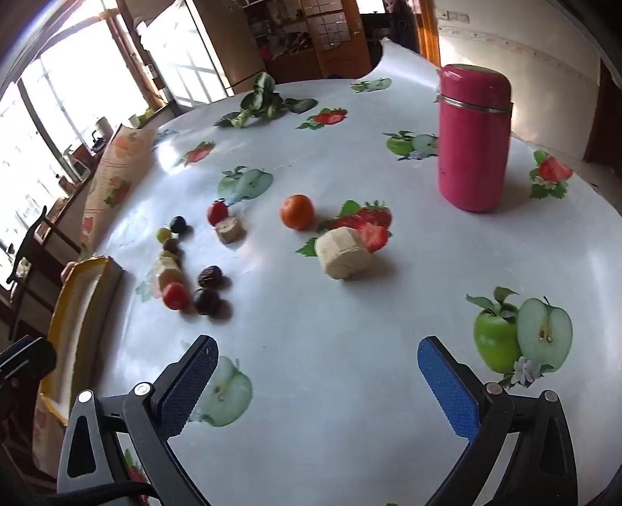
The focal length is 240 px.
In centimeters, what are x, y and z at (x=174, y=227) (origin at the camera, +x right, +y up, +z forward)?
(-19.9, 4.0, 31.1)

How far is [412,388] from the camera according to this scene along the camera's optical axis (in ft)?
0.409

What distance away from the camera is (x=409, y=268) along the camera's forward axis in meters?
0.181

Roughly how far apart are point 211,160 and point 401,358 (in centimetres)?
42.1

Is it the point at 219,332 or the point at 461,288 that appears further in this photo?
the point at 219,332

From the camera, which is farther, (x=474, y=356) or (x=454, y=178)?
(x=454, y=178)

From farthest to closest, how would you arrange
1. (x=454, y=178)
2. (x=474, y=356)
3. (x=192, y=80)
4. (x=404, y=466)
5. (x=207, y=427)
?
(x=192, y=80), (x=454, y=178), (x=207, y=427), (x=474, y=356), (x=404, y=466)

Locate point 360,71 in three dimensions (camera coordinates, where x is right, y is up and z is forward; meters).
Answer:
(0.451, 1.746, 1.788)

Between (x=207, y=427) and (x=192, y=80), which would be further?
(x=192, y=80)

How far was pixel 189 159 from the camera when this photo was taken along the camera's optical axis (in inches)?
16.17

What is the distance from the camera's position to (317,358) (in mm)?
158

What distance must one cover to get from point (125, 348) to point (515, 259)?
1.423 ft

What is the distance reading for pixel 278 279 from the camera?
216 millimetres

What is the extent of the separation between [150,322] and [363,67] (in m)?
2.491

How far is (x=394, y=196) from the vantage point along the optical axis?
0.779ft

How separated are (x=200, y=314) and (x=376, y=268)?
6.91 inches

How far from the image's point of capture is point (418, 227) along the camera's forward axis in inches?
8.01

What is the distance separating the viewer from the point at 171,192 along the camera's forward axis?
1.245 ft

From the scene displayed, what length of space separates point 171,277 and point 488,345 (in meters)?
0.314

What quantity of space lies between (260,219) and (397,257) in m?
0.167

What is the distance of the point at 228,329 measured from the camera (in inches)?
7.79

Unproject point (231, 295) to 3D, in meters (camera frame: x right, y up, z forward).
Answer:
(-0.077, -0.040, 0.223)

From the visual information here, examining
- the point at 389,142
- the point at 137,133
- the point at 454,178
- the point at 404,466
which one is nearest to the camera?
the point at 404,466
